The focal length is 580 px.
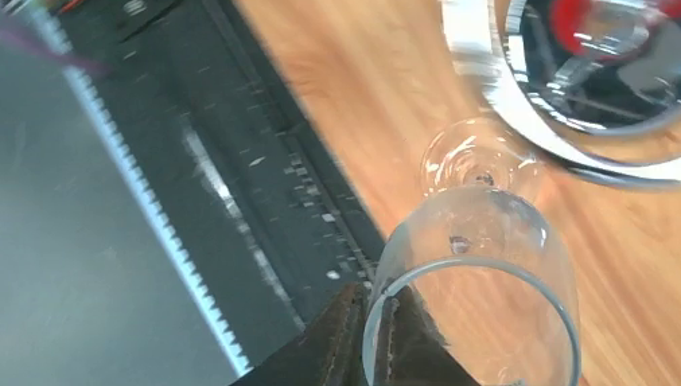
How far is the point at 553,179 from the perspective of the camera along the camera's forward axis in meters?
0.40

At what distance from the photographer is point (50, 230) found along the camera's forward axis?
501 mm

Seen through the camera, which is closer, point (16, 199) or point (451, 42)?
point (451, 42)

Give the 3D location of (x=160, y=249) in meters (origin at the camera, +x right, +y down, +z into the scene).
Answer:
(-0.142, 0.046, 0.473)

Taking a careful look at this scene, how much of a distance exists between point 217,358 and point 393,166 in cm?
20.7

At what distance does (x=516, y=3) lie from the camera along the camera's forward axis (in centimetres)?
38.6

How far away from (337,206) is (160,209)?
0.14 metres

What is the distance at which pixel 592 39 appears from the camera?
37.2 cm

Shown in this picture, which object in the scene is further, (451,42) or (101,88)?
(101,88)

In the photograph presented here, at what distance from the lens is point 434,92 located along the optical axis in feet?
1.37

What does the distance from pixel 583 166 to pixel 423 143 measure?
0.11 m

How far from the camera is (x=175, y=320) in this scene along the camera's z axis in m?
0.47

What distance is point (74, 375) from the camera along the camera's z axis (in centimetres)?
49.9

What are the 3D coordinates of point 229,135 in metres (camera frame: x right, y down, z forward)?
(-0.084, -0.044, 0.459)

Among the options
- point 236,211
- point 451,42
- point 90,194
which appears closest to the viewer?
point 451,42

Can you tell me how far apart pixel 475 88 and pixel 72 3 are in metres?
0.33

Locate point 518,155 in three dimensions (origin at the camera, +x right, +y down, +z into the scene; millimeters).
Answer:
(127, -27, 402)

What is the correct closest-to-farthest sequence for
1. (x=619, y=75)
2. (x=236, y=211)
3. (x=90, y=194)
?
(x=619, y=75), (x=236, y=211), (x=90, y=194)

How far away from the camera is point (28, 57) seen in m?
0.50

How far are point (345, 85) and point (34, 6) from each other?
271 millimetres

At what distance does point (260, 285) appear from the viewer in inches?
17.75

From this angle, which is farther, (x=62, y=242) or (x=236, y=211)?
(x=62, y=242)
